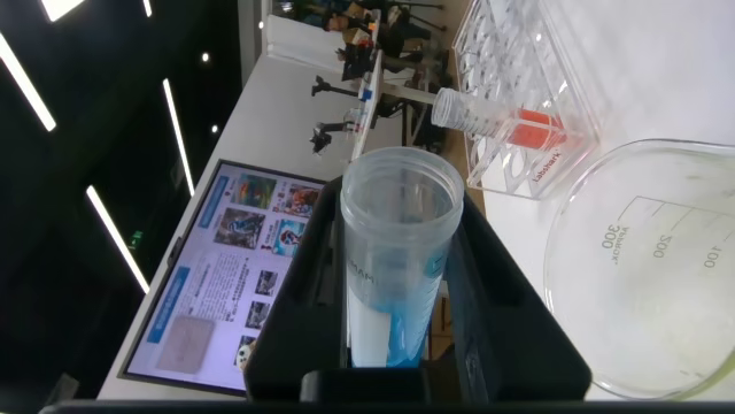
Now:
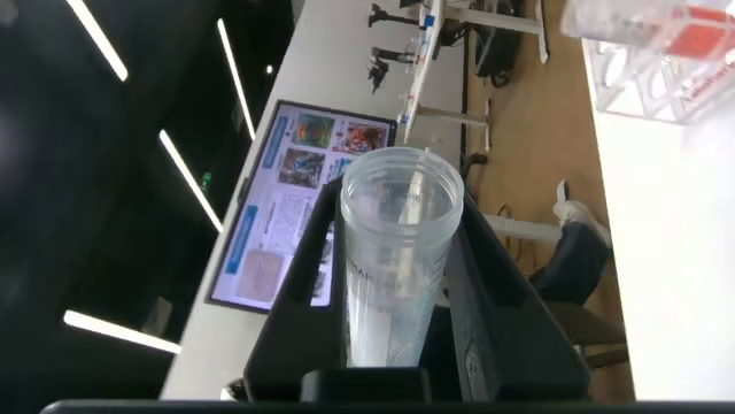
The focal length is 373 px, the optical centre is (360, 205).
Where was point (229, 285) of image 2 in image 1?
[149, 356]
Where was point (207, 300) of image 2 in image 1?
[122, 374]
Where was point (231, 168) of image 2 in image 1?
[164, 227]
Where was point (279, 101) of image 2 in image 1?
[221, 161]
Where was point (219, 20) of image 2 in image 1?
[165, 80]
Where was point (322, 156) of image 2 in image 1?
[261, 217]
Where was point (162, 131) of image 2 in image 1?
[90, 186]
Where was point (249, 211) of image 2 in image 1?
[180, 272]
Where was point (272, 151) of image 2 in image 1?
[210, 210]
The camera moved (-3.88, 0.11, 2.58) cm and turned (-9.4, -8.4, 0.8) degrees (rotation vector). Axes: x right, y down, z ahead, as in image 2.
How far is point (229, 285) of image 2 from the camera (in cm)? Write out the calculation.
Same point in image 1: (149, 356)
Lens distortion: small
Corrected for the turn = (149, 356) rotated by (9.4, 8.4, -0.8) degrees = (226, 284)
Disparity in x = 226 - 229 = -3 px, too small to triangulate
Depth ≈ 273.0 cm
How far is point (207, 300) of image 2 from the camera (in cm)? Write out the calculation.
Same point in image 1: (122, 374)
Lens distortion: small
Corrected for the turn = (122, 374) rotated by (9.4, 8.4, -0.8) degrees = (205, 298)
Disparity in x = 205 - 207 = -2 px, too small to triangulate
Depth ≈ 268.4 cm
